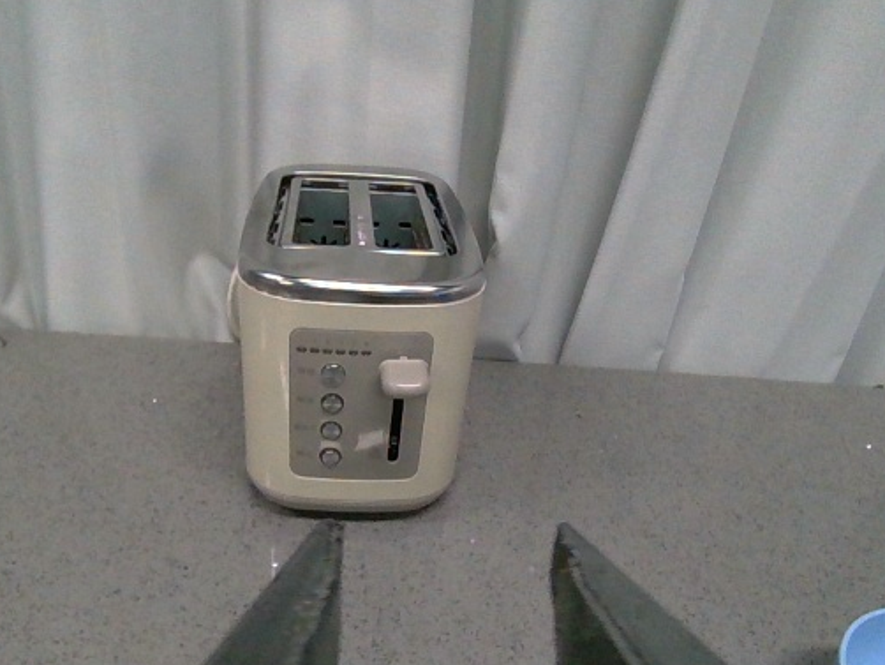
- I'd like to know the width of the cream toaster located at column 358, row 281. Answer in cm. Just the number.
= 14.5
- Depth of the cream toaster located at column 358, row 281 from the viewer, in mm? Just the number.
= 397
